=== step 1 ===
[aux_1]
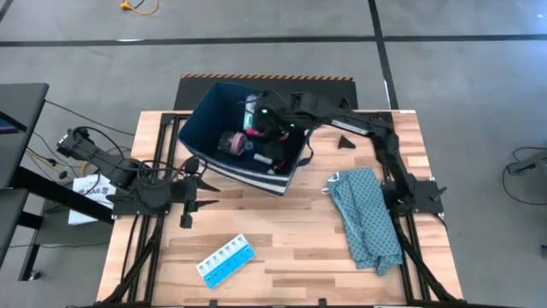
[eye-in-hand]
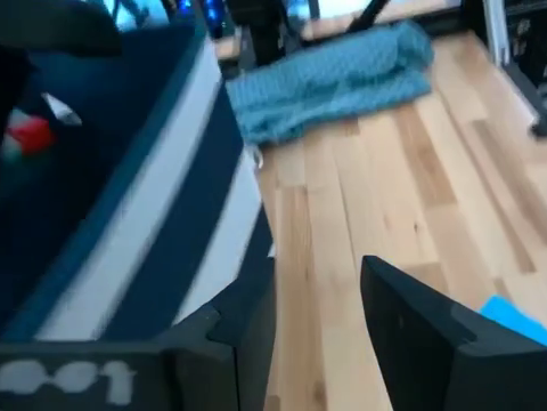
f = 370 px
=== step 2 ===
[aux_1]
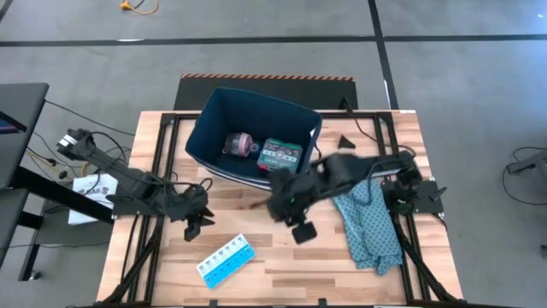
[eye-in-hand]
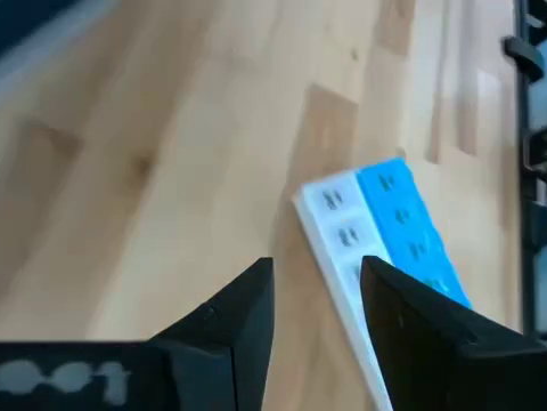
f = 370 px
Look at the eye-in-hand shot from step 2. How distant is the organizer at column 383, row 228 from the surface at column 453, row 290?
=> It comes to 68 millimeters.
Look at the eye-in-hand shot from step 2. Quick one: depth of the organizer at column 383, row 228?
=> Maybe 251 millimeters.
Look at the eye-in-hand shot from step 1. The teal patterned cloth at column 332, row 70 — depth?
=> I'd estimate 593 millimeters.
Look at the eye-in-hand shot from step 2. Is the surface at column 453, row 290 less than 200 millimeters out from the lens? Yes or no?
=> No
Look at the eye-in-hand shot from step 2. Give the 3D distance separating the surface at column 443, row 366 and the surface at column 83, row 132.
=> I get 243 millimeters.
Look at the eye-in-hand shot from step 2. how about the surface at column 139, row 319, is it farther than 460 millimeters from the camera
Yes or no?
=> No
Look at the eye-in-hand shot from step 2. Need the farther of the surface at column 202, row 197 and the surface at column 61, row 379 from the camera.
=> That's the surface at column 202, row 197.
